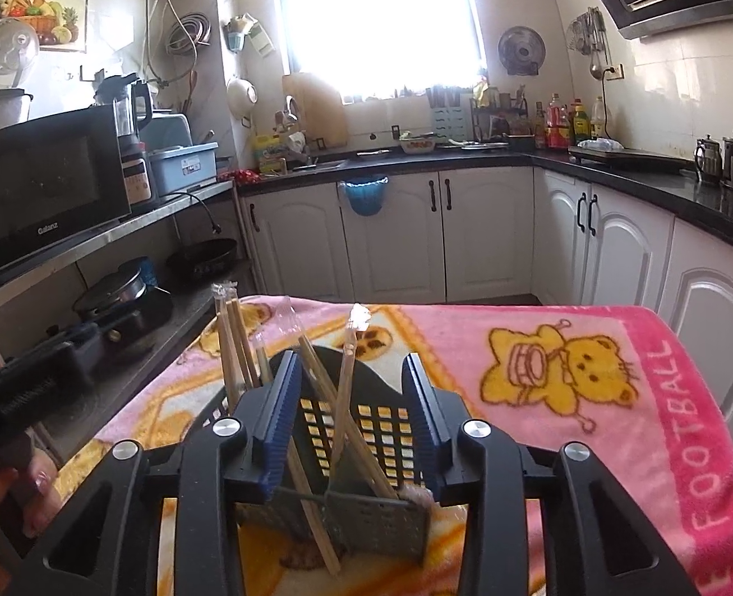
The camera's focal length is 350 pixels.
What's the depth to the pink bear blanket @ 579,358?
0.39 m.
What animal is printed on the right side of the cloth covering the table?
A yellow bear
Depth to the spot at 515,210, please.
1.32 m.
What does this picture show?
A two-jawed gripper is held over a dark plastic basket of wrapped chopsticks on a patterned cloth, in a kitchen with white cabinets and black counters.
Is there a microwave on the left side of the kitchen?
Yes, a black one
